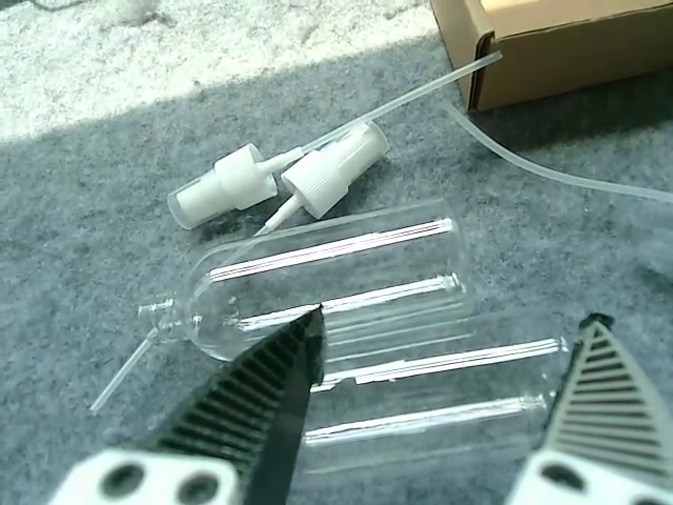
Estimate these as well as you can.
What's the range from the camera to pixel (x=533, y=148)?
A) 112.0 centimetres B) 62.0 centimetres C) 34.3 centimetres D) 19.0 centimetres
D
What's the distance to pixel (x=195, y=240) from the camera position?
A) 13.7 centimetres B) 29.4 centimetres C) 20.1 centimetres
C
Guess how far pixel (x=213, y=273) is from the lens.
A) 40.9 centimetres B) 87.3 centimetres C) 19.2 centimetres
C
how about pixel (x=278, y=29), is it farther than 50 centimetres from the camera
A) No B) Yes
A
